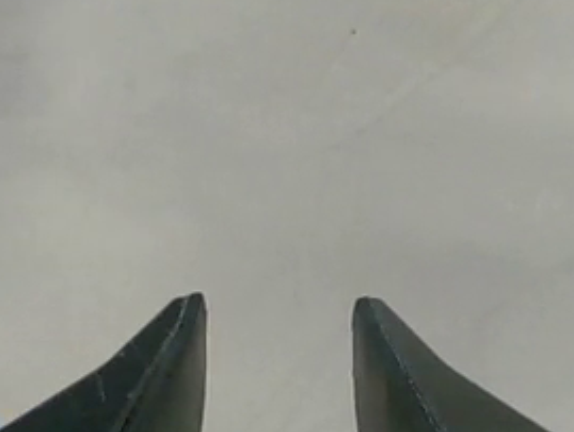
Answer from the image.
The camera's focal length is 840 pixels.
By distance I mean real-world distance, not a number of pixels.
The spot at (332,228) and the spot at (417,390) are two hundred six millimetres apart.
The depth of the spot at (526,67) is two hundred sixty-eight millimetres.
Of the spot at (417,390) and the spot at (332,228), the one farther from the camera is the spot at (332,228).
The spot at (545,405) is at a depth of two hundred eighty-four millimetres.
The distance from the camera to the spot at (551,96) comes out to two hundred sixty-seven millimetres.
